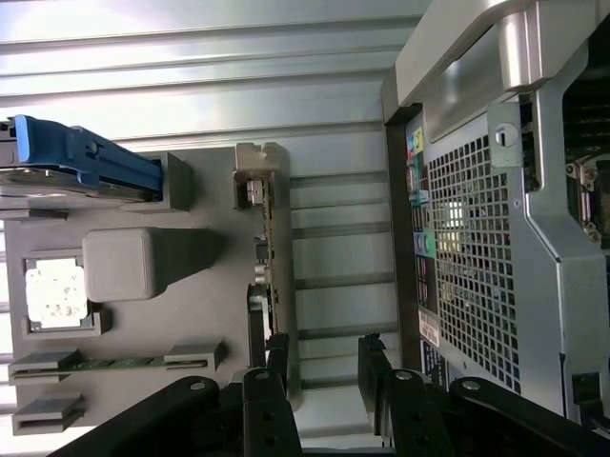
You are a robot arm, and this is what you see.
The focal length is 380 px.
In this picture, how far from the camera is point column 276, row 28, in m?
Approx. 0.290 m.
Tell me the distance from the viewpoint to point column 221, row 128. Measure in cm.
Approx. 29.2 cm.
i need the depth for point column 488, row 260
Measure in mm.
Approx. 170 mm.
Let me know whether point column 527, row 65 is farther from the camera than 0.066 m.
Yes.
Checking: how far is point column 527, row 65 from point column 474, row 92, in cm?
Approx. 3.7 cm.
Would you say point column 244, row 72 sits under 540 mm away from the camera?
Yes.
